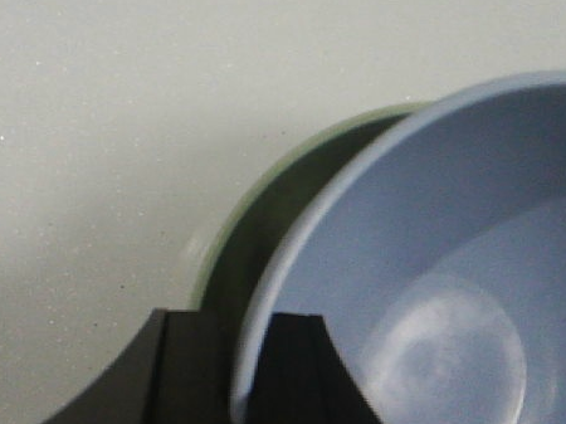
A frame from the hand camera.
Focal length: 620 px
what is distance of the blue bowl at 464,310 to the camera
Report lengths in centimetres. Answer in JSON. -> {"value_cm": 17.1}
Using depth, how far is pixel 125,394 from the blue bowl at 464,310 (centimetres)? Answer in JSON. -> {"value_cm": 11.3}
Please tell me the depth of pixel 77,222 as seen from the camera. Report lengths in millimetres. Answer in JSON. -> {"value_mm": 192}
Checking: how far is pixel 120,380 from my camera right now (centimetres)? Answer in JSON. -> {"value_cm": 8.6}
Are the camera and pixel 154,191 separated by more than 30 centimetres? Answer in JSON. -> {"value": false}
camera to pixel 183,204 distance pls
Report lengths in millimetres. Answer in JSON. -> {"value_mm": 199}
